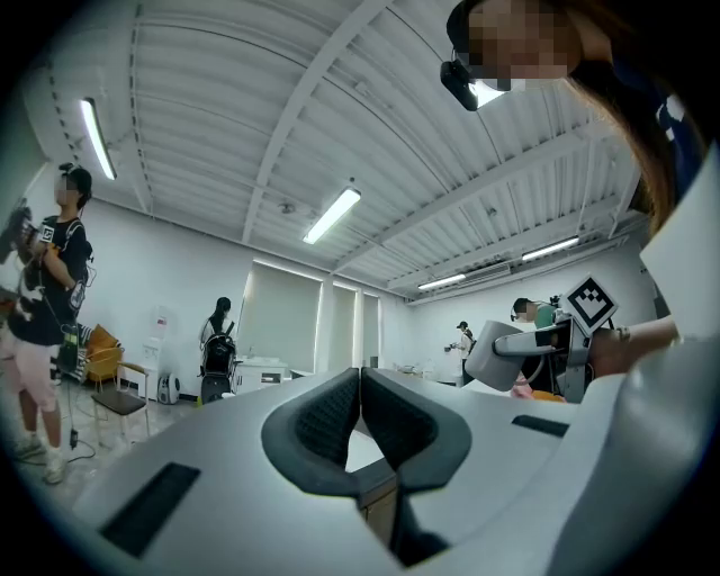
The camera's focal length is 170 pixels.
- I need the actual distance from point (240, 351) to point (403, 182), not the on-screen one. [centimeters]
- Looks like 391.5 centimeters.
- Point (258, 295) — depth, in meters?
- About 3.200 meters from the camera.
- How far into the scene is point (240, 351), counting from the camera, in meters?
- I'd say 2.712 meters.
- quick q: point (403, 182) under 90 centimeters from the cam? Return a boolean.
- False
